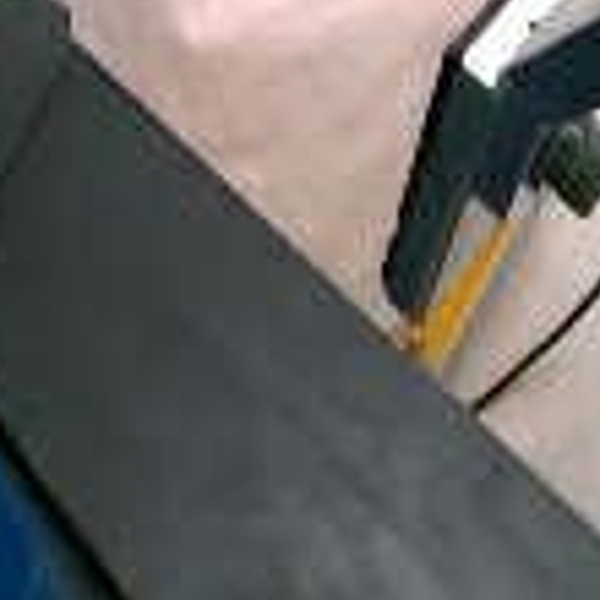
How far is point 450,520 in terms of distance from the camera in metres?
0.464

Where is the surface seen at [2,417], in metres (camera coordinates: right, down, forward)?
(-0.164, 0.049, 0.458)

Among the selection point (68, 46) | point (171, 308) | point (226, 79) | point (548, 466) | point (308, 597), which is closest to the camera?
point (308, 597)

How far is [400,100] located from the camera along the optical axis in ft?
2.038

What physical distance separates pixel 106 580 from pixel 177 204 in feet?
0.654

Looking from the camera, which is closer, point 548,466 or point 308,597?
point 308,597

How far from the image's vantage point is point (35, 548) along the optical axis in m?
0.142

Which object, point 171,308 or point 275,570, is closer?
point 275,570

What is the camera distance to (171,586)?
421mm

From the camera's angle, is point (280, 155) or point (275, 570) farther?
point (280, 155)

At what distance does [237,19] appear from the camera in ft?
2.198

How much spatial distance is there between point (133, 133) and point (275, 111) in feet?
0.399

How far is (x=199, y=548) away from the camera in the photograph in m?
0.435

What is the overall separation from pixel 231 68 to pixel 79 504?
321 mm

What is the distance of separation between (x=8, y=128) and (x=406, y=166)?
28.0 centimetres

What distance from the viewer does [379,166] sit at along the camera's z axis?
2.059ft

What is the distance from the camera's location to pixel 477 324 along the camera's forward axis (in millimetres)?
610

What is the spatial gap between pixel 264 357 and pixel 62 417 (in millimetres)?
119

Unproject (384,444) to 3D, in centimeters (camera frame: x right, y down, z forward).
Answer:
(4.4, 5.8, 48.3)

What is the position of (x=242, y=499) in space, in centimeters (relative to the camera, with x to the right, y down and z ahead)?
(-3.1, 7.7, 45.2)

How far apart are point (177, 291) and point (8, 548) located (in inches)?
14.99

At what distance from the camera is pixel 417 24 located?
619mm

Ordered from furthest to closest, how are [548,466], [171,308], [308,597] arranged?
[548,466] → [171,308] → [308,597]
